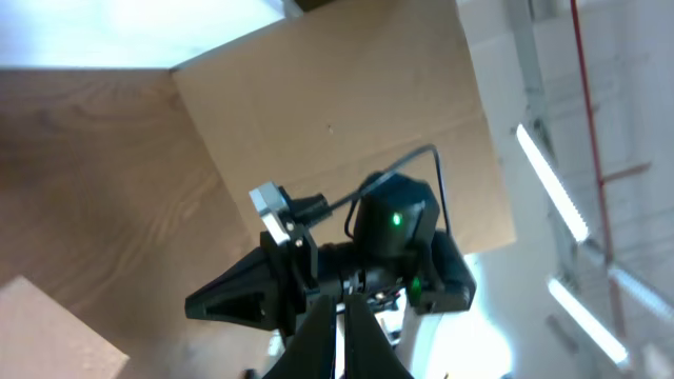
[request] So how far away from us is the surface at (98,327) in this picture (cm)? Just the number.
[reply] 50.0
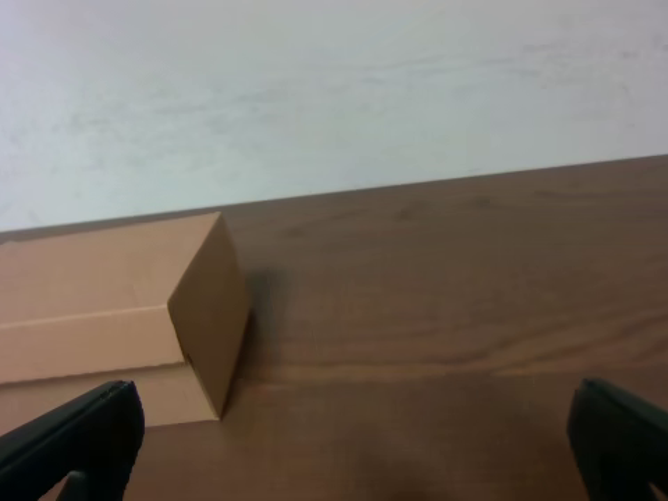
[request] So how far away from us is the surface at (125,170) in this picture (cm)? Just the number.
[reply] 65.1
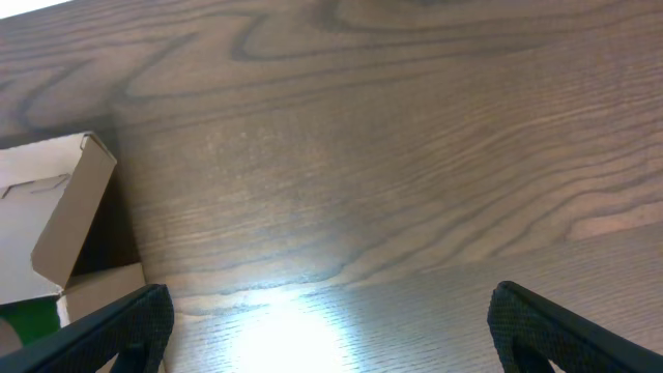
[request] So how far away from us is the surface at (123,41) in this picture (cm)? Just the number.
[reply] 34.5
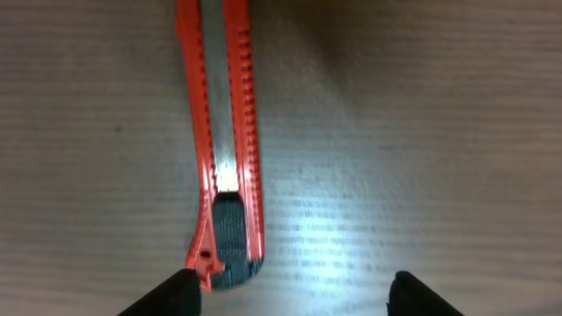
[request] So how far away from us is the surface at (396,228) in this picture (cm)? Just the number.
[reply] 16.0
